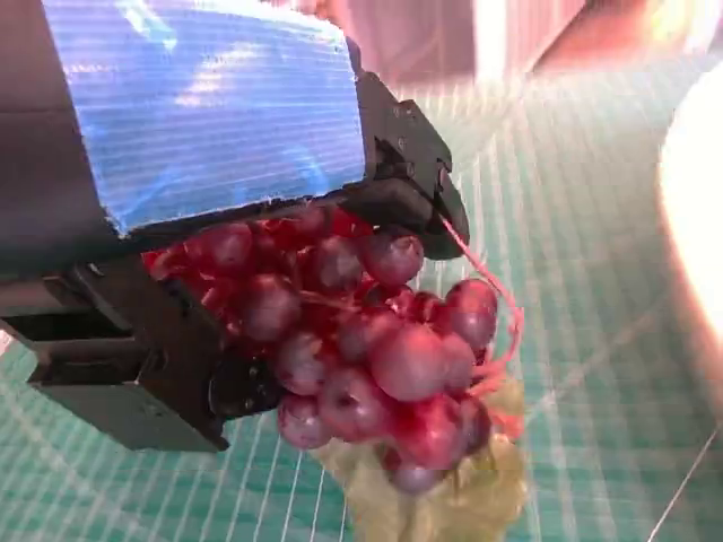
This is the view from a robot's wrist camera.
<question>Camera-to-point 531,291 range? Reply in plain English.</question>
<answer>The depth at point 531,291 is 181 mm.</answer>
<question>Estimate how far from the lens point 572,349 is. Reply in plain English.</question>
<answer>From the viewpoint of this photo, point 572,349 is 158 mm away.</answer>
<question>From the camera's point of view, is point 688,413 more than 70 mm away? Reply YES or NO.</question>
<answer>YES.</answer>
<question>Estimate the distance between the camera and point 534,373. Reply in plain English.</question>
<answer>The camera's distance to point 534,373 comes out to 156 mm.</answer>
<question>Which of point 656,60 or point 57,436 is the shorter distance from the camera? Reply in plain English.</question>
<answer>Weighing point 656,60 against point 57,436 for camera distance, the nearer is point 57,436.</answer>
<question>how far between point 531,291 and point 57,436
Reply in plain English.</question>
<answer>The distance from point 531,291 to point 57,436 is 210 mm.</answer>
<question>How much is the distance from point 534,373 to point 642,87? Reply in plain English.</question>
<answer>The segment joining point 534,373 and point 642,87 has a length of 214 mm.</answer>
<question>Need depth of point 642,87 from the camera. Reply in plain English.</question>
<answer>The distance between the lens and point 642,87 is 265 mm.</answer>
